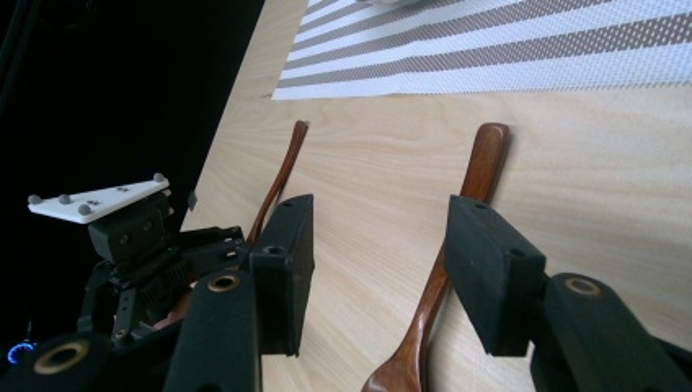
Find the depth of the surface at (268,342). A rough figure will do. 8 cm
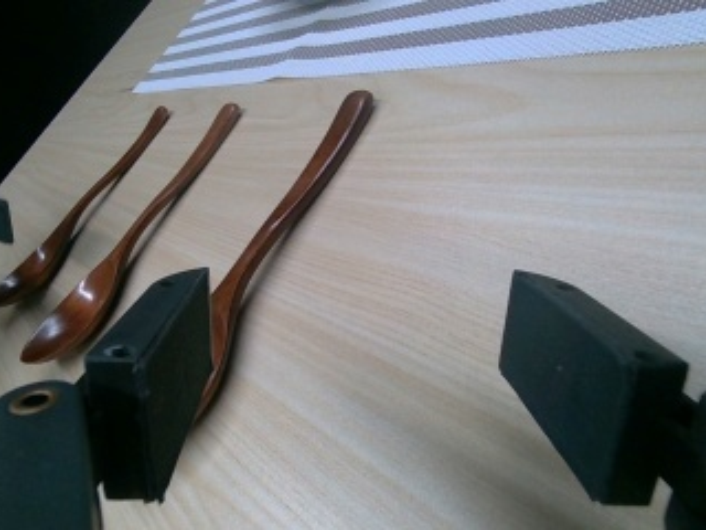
Find the depth of the surface at (340,78). A rough figure will do. 25 cm
